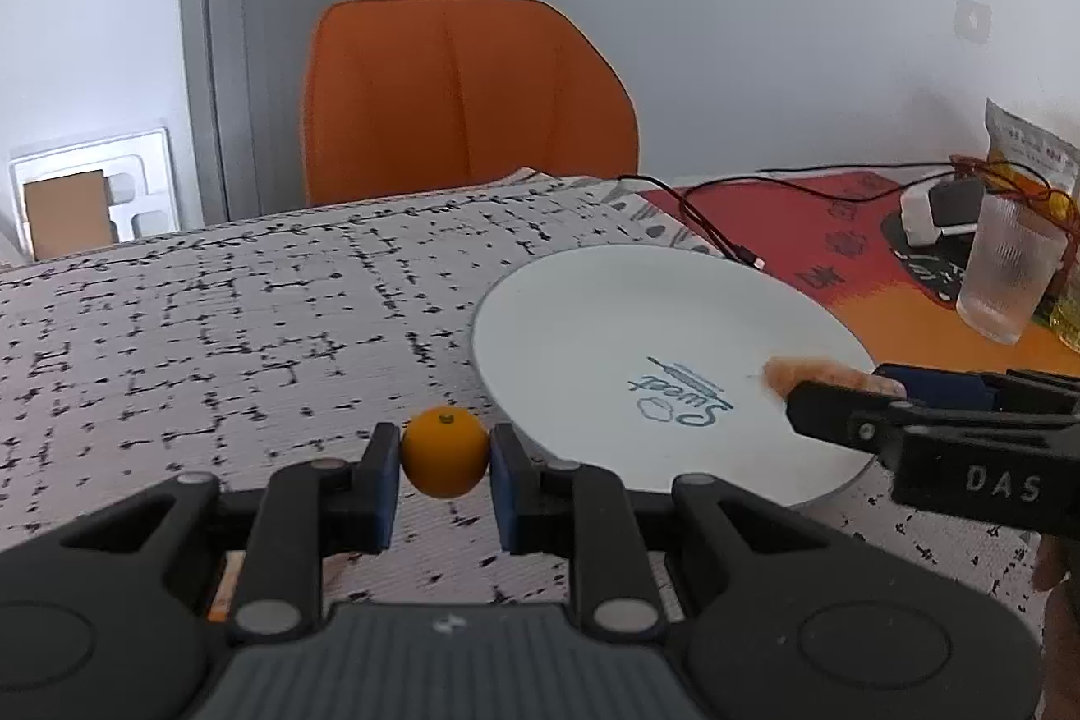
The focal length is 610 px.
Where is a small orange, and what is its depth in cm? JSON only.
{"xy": [443, 447], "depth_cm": 13.3}
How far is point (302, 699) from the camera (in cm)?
4.6
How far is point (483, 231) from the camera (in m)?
0.443
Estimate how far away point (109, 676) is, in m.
0.044
